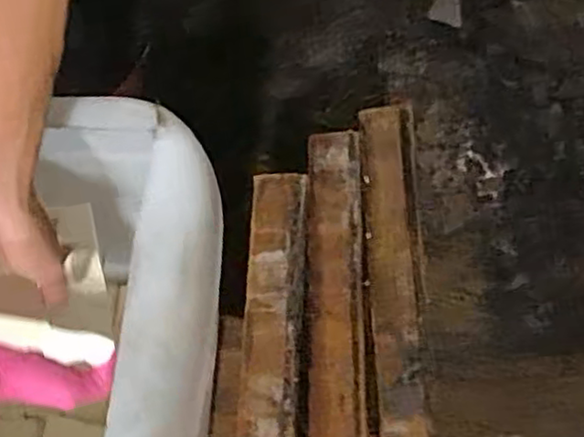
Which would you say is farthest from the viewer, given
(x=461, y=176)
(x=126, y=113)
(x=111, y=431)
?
(x=461, y=176)

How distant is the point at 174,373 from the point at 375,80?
3.736 feet

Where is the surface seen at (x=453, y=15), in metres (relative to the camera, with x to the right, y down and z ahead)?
(0.303, -0.389, 1.499)

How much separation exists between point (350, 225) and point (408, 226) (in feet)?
0.186

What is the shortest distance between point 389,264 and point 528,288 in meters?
0.768

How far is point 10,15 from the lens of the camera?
334mm

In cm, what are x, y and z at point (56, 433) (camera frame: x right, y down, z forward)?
(-26.0, 23.8, 69.7)

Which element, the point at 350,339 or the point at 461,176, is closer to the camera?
the point at 350,339

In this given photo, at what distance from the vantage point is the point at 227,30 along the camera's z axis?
148.4cm

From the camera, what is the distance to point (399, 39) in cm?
147.7

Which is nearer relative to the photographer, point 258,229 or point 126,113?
point 126,113

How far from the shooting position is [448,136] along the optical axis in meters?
1.361

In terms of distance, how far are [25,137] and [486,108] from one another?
1.215 meters

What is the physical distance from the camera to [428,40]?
1.477m

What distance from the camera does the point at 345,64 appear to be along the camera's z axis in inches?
56.81

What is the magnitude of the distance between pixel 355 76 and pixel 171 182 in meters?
1.068

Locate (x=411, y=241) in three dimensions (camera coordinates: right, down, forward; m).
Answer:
(0.113, 0.027, 0.704)

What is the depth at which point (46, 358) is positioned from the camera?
0.419m

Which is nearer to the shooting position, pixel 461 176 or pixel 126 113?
pixel 126 113

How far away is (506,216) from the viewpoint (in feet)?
4.637

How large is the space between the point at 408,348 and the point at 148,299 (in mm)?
346

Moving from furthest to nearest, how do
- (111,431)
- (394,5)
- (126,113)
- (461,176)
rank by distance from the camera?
(394,5), (461,176), (126,113), (111,431)

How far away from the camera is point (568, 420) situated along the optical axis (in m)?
1.274
